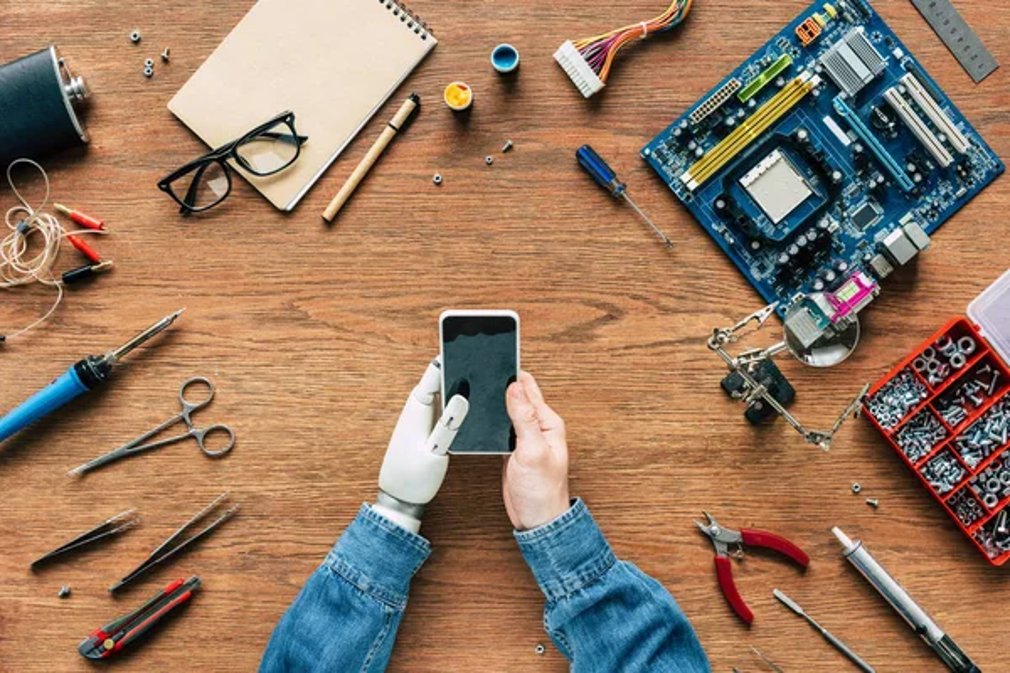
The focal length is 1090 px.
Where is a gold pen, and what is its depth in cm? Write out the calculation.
Position in the image: (372, 155)
Edge pixels: (325, 219), (418, 96)
Size in the image = sqrt((418 - 325)**2 + (219 - 96)**2) = 154 px
True size ~ 14.5 cm
Depth = focal length * true size / size in the image = 1090 * 14.5 / 154 = 102.6 cm
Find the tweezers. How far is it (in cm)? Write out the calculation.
Position in the image: (177, 540)
Edge pixels: (110, 591), (236, 503)
Size in the image = sqrt((236 - 110)**2 + (591 - 503)**2) = 154 px
True size ~ 14.5 cm
Depth = focal length * true size / size in the image = 1090 * 14.5 / 154 = 102.6 cm
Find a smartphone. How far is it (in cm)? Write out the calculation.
Position in the image: (480, 376)
Edge pixels: (477, 310), (485, 453)
Size in the image = sqrt((485 - 477)**2 + (453 - 310)**2) = 143 px
True size ~ 13.1 cm
Depth = focal length * true size / size in the image = 1090 * 13.1 / 143 = 99.9 cm
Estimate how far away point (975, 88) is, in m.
1.04
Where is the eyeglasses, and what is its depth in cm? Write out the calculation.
Position in the image: (244, 153)
Edge pixels: (172, 197), (297, 132)
Size in the image = sqrt((297 - 172)**2 + (197 - 132)**2) = 141 px
True size ~ 13.3 cm
Depth = focal length * true size / size in the image = 1090 * 13.3 / 141 = 102.8 cm
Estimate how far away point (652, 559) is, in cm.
103.0
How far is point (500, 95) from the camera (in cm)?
103.6
